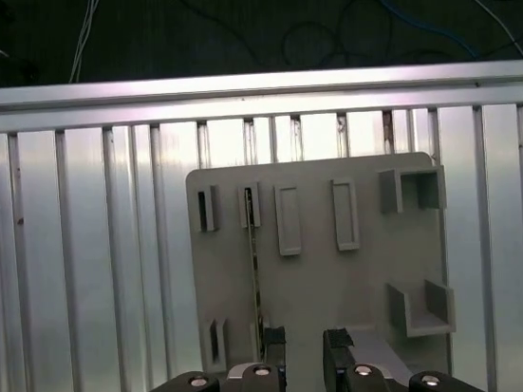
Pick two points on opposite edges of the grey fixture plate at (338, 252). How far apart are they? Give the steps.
Real size ≈ 20.8 cm
Edge pixels: (196, 297), (443, 278)
Apparent size = √((443 − 196)² + (297 − 278)²) = 248 px
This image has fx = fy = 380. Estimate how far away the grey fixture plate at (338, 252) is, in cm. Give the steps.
Depth = focal length × real size ÷ apparent size = 380 × 20.8 ÷ 248 = 31.9 cm
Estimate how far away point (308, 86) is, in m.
0.319
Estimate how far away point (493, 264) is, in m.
0.325
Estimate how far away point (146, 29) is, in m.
1.127
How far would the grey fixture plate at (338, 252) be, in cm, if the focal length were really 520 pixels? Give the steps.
Depth = focal length × real size ÷ apparent size = 520 × 20.8 ÷ 248 = 43.6 cm
